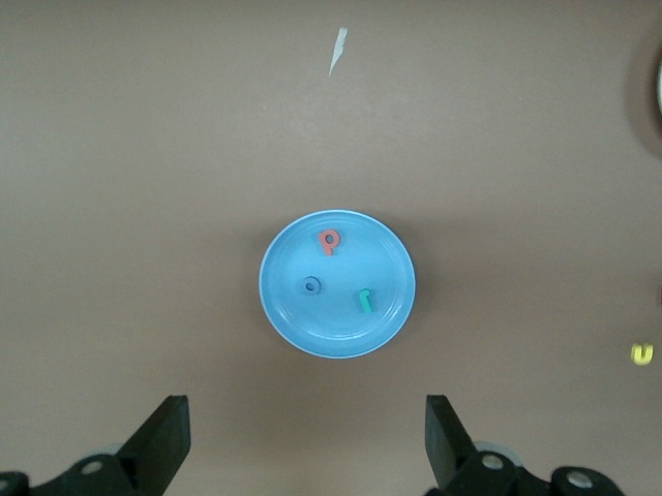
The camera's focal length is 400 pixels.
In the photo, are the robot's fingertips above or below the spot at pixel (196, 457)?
Above
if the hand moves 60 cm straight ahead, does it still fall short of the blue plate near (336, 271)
No
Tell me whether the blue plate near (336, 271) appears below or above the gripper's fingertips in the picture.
Above
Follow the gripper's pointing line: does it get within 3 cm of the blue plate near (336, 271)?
Yes
